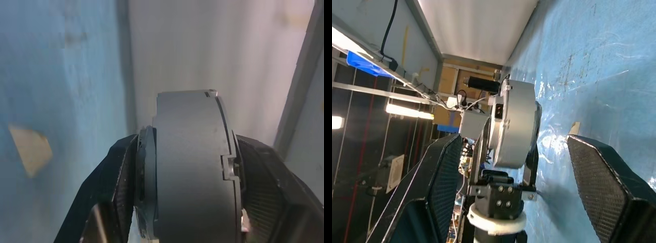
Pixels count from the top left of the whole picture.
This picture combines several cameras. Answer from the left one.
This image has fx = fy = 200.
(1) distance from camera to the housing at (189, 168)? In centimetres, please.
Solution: ~7.1 centimetres.
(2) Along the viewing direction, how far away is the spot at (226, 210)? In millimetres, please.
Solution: ~67 millimetres.
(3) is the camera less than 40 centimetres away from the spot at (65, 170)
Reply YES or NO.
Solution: YES.
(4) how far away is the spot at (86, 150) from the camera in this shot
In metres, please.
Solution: ~0.210 metres.
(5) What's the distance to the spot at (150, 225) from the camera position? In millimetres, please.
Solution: ~75 millimetres.
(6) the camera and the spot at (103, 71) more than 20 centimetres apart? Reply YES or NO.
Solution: YES.
